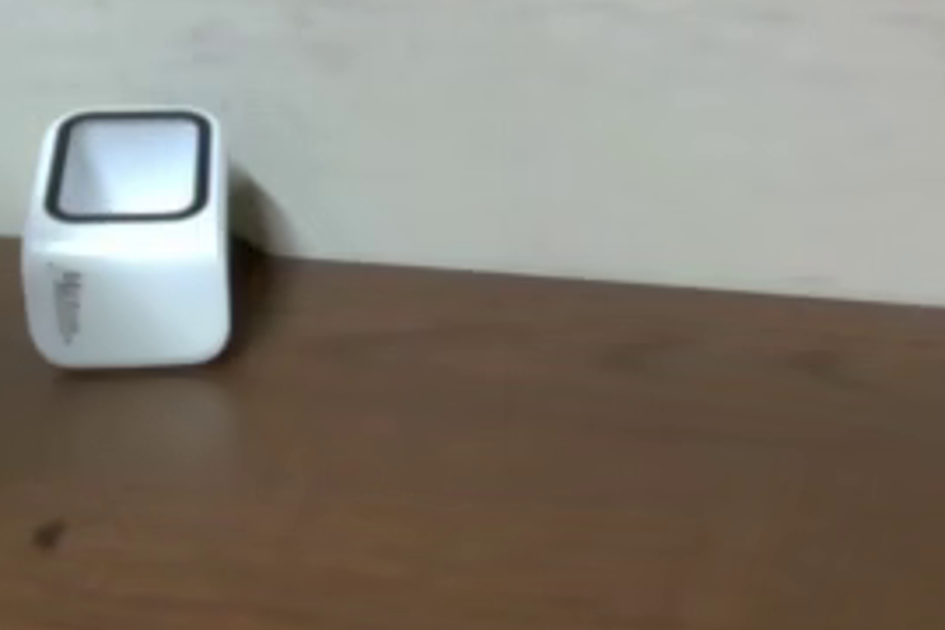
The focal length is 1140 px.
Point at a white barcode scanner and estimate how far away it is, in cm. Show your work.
Location: (127, 239)
Edges: (26, 238), (225, 238)
Size in pixels = 225 − 26 = 199 px
True size ≈ 8.5 cm
Distance from the camera = focal length × true size / size in pixels = 1140 × 8.5 / 199 = 48.7 cm
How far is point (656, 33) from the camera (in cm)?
55.1
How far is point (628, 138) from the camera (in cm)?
57.8
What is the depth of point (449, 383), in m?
0.513
